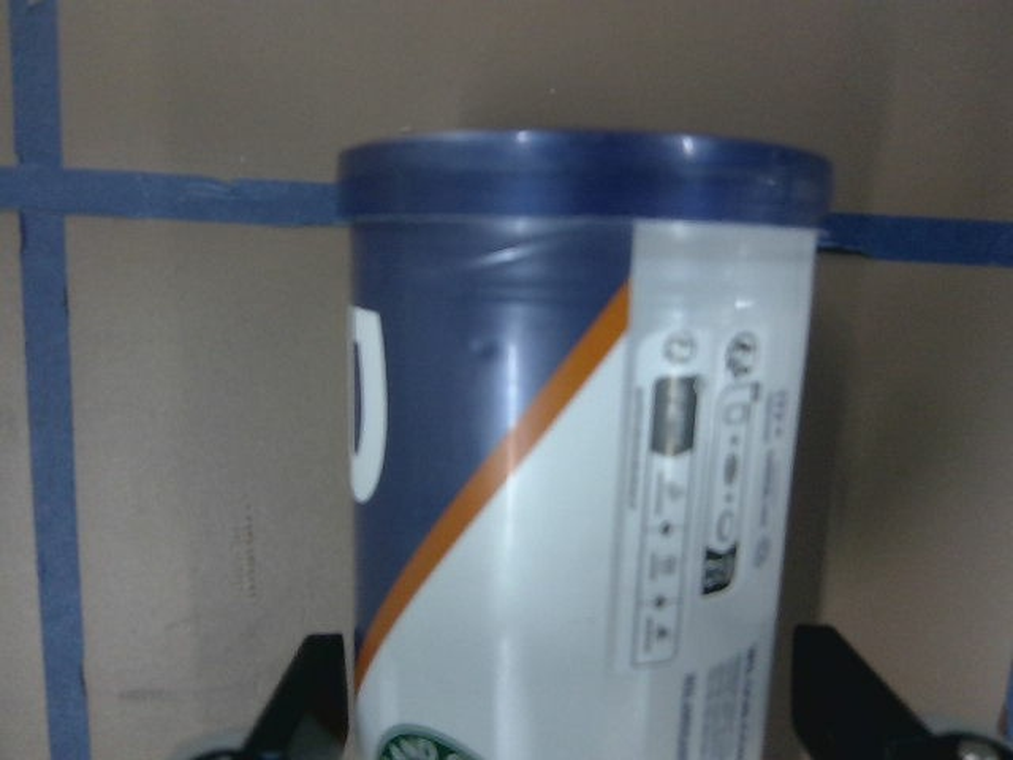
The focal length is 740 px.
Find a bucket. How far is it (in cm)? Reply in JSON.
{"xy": [581, 301], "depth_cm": 8.9}
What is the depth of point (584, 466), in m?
0.093
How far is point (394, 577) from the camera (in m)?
0.108
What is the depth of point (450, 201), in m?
0.090
